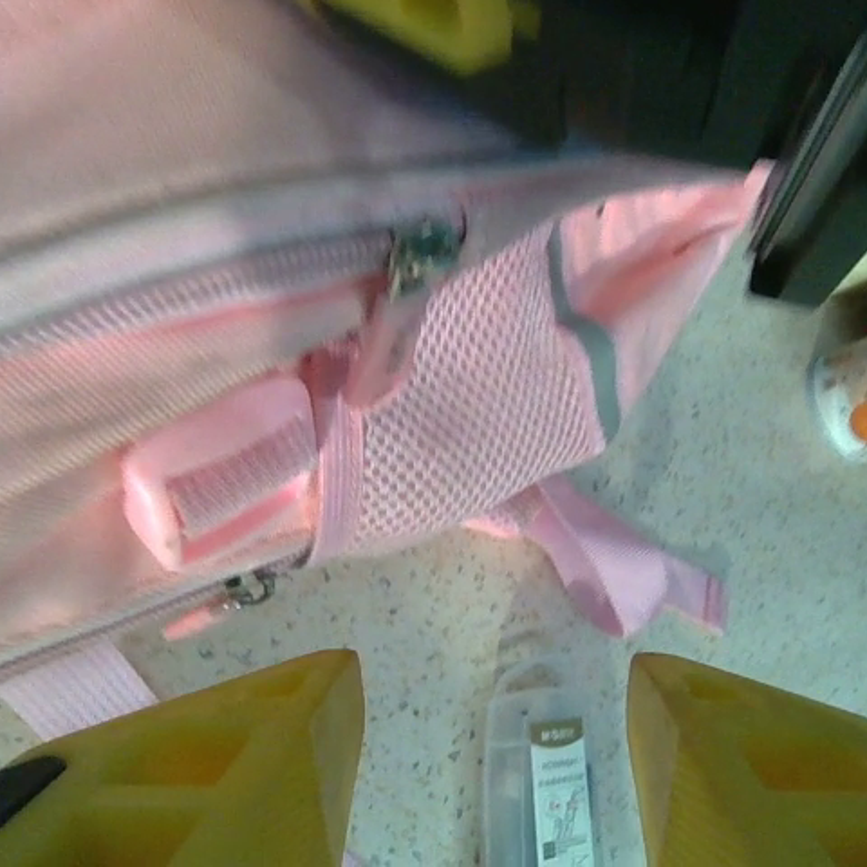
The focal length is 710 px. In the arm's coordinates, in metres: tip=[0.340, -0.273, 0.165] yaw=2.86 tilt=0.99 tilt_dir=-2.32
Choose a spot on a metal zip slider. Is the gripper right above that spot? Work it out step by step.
Metal zip slider: at (425, 248)
Spot straight below the gripper: (215, 694)
Gap right in the image: about -0.014 m, after correcting for the viewing angle (in raw pixels, the point is right of the landing spot)
Gap up in the image: about 0.065 m
Image right, in the arm's axes = (cos(yaw), sin(yaw)) = (cos(2.86), sin(2.86)) = (-0.961, 0.278)
Image up, in the arm's axes = (-sin(yaw), cos(yaw)) = (-0.278, -0.961)
Move = gap right * image right + gap up * image up = -0.014 * (-0.961, 0.278) + 0.065 * (-0.278, -0.961) = (-0.005, -0.066) m
Target = tip + move = (0.340, -0.273) + (-0.005, -0.066) = (0.335, -0.339) m
Length of the move = sqrt((-0.005)^2 + (-0.066)^2) = 0.066 m
Lined up (within 0.02 m)? 0.066 >= 0.02, so no
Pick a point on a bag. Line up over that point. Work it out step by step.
Bag: at (253, 307)
Spot straight below the gripper: (215, 694)
Gap right in the image: about -0.036 m, after correcting for the viewing angle (in raw pixels, the point is right of the landing spot)
Gap up in the image: about 0.051 m
Image right, in the arm's axes = (cos(yaw), sin(yaw)) = (cos(2.86), sin(2.86)) = (-0.961, 0.278)
Image up, in the arm's axes = (-sin(yaw), cos(yaw)) = (-0.278, -0.961)
Move = gap right * image right + gap up * image up = -0.036 * (-0.961, 0.278) + 0.051 * (-0.278, -0.961) = (0.020, -0.059) m
Target = tip + move = (0.340, -0.273) + (0.020, -0.059) = (0.360, -0.332) m
Length of the move = sqrt(0.020^2 + (-0.059)^2) = 0.062 m
Lined up before moving (within 0.02 m)? 0.062 >= 0.02, so no
